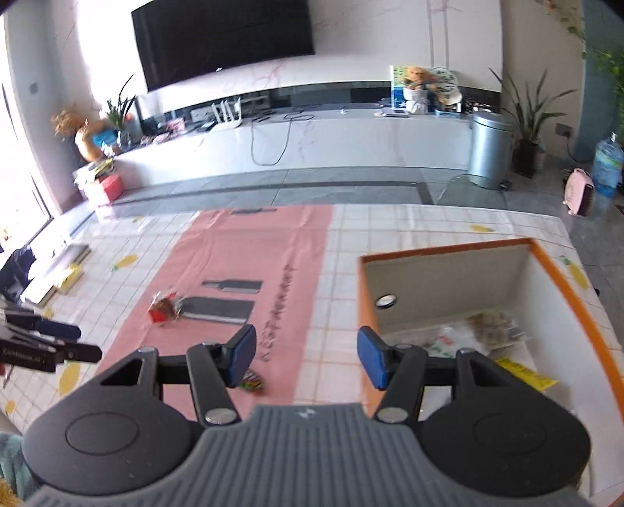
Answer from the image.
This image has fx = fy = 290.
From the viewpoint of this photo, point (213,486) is 36 mm away.
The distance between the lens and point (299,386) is 301 mm.
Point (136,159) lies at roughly 1812 mm from the camera.
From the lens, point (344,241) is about 478 mm away.
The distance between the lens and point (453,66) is 1341 mm.
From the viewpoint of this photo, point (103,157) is 1871 mm away.
